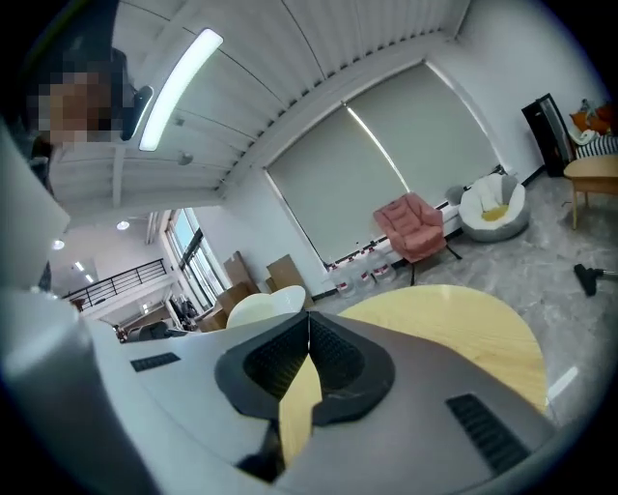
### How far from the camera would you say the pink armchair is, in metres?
1.49 metres.

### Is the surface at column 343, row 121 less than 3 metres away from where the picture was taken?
Yes.

